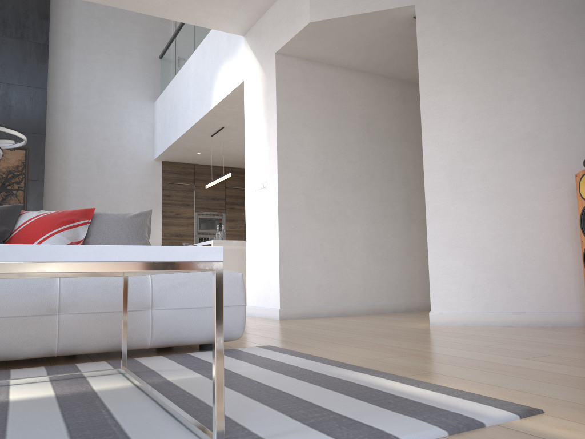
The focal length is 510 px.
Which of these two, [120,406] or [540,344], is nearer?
[120,406]

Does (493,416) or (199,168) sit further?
(199,168)

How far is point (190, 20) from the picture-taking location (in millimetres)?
5172

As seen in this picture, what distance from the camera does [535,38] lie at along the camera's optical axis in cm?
373

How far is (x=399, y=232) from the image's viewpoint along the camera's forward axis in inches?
209

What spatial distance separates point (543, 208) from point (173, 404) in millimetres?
3095

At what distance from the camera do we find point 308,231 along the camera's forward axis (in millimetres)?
4773

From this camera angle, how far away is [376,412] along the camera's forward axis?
1.34 metres

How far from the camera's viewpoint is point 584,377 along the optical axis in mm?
1795

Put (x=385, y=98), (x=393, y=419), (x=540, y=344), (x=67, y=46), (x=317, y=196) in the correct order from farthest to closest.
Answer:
(x=67, y=46) > (x=385, y=98) > (x=317, y=196) > (x=540, y=344) > (x=393, y=419)

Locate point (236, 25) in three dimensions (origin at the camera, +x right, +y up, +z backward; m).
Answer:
(-0.58, 2.02, -5.29)

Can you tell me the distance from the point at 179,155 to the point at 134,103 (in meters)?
1.29

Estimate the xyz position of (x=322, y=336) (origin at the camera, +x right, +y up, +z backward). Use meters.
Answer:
(0.19, -0.74, -3.18)

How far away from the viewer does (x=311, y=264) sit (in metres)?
4.75

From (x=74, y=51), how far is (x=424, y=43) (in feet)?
22.1

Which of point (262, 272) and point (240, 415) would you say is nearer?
point (240, 415)

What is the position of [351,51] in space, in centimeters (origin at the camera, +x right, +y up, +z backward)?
(56, 160, -481)

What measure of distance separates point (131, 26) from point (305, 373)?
8735 millimetres

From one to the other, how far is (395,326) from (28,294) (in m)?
2.51

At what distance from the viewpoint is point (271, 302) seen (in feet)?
15.4

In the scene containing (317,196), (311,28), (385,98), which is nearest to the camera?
(311,28)

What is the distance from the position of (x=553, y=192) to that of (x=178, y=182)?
22.4 ft

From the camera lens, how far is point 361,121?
17.2ft
